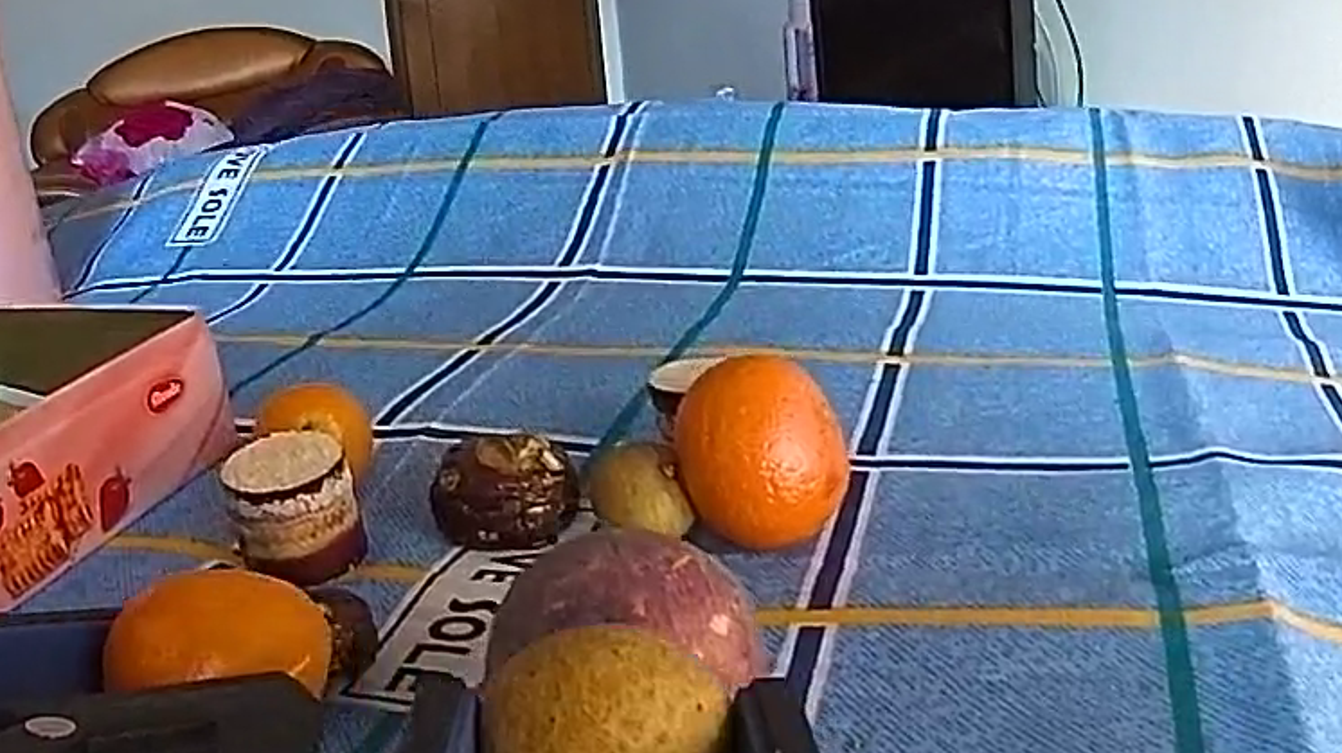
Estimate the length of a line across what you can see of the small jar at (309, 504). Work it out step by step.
True span ≈ 3.2 cm
Endpoints: (234, 526), (355, 491)
Span in pixels = √((355 − 234)² + (526 − 491)²) = 126 px
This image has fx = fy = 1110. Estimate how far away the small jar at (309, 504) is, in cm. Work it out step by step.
Distance = focal length × true span ÷ span in pixels = 1110 × 3.2 ÷ 126 = 28.2 cm
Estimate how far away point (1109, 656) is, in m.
0.206
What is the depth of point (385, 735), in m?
0.215
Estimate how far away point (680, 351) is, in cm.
39.4
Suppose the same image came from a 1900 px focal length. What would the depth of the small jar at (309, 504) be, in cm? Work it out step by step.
Distance = focal length × true span ÷ span in pixels = 1900 × 3.2 ÷ 126 = 48.3 cm
